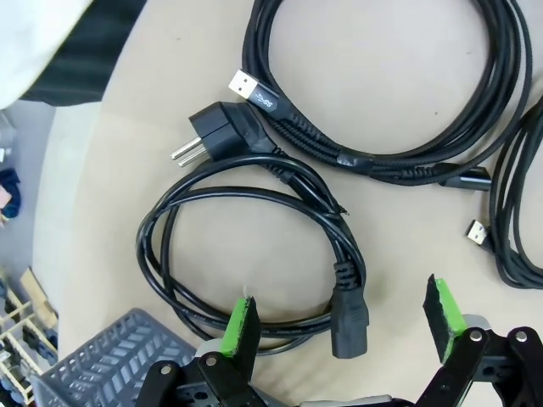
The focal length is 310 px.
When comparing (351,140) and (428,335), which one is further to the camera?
(428,335)

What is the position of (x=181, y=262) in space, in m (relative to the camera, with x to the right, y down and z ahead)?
(-0.072, 0.043, 0.233)

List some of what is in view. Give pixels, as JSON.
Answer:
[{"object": "power cord coil", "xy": [255, 255]}, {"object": "braided USB cable coil", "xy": [382, 94]}]

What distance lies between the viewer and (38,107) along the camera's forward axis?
1.444 m

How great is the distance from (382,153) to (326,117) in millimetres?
40

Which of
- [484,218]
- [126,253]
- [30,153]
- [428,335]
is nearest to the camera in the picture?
[484,218]

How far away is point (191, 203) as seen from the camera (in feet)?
0.709

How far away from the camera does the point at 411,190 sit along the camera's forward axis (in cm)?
17.5

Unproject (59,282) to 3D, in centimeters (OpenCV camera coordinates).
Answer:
(-151.4, 53.0, 177.4)

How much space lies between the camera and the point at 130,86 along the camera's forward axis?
0.667 ft

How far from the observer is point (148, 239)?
21.0 centimetres

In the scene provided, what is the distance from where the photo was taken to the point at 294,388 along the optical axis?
242mm

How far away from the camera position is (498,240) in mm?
154

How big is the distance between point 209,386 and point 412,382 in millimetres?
210

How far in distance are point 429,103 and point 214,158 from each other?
130 mm

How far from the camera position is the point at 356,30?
157 mm

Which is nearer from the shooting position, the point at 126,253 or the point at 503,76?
the point at 503,76

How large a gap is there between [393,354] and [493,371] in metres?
0.146
